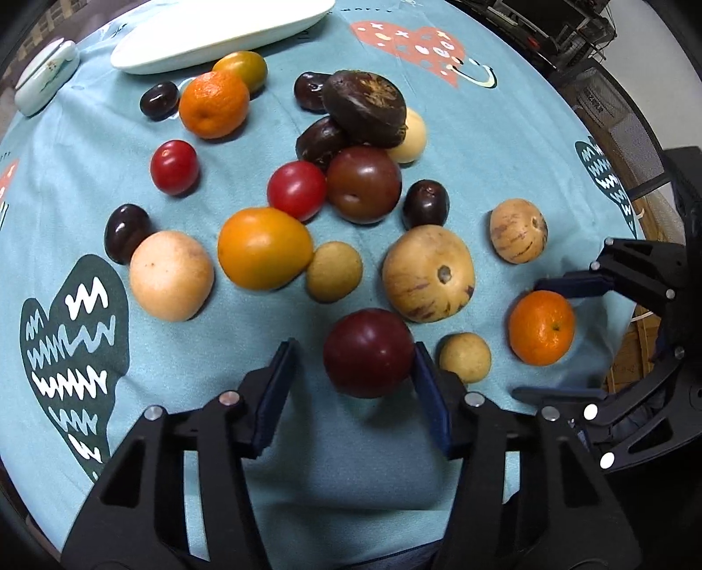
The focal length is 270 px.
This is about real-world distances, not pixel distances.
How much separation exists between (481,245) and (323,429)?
0.140 meters

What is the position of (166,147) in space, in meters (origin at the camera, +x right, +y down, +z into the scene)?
(-0.099, -0.070, 0.107)

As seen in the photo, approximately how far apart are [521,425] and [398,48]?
0.314m

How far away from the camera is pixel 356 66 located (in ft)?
0.590

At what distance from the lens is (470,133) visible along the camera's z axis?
18.4 centimetres

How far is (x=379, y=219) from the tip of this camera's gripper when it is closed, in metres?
0.066

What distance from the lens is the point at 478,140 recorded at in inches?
7.21

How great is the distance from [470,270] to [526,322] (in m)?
0.049

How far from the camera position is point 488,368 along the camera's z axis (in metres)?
0.119

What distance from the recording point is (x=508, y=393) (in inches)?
5.24

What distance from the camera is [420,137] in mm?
140

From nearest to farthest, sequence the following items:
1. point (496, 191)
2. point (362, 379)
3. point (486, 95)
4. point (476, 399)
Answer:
point (476, 399)
point (362, 379)
point (496, 191)
point (486, 95)

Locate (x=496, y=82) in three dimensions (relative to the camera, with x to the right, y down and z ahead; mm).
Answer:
(173, -232, 221)

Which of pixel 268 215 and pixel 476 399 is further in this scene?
pixel 268 215

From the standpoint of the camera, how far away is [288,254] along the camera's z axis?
10.9cm

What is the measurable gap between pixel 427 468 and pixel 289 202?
0.507 ft

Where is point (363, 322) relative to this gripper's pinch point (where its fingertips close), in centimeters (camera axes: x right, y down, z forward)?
(0.5, -1.8, -2.8)

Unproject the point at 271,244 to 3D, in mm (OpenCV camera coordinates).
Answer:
(-32, -14, 104)

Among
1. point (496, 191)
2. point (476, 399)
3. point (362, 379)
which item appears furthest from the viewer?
point (496, 191)

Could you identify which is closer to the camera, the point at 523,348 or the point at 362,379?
the point at 362,379

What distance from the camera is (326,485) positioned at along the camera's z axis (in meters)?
0.105

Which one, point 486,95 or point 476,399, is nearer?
point 476,399

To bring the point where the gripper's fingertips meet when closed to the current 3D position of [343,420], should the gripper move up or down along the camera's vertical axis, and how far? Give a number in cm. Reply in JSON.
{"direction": "down", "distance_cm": 3.3}

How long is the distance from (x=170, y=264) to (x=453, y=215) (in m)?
0.157

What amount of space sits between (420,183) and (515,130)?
17.4 centimetres

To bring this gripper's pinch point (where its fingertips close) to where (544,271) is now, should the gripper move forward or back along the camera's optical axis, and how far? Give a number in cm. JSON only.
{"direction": "forward", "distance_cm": 3.1}

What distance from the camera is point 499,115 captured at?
20.2 cm
